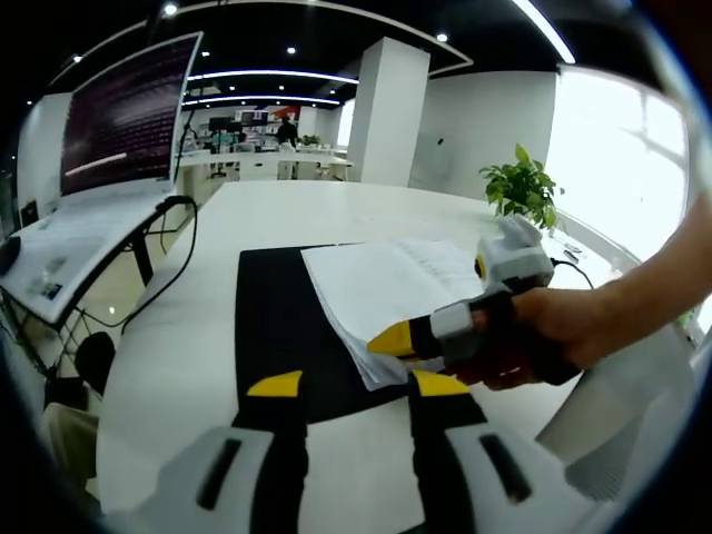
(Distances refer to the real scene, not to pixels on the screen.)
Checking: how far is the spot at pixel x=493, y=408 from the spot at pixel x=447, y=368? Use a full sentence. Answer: The distance from the spot at pixel x=493, y=408 to the spot at pixel x=447, y=368 is 82 mm.
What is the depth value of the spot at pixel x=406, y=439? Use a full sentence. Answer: Judging by eye, the spot at pixel x=406, y=439 is 155 mm from the camera.
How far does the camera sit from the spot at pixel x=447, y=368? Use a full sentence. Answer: The z-distance from the camera to the spot at pixel x=447, y=368 is 186 mm.
